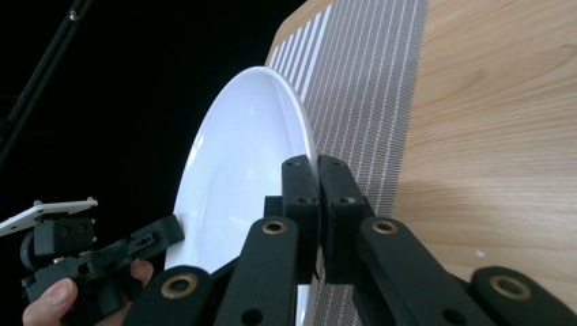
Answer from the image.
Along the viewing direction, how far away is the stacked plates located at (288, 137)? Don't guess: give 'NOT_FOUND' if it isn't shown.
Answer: NOT_FOUND
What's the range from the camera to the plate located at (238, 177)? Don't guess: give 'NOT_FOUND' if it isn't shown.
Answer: Roughly 20.6 cm
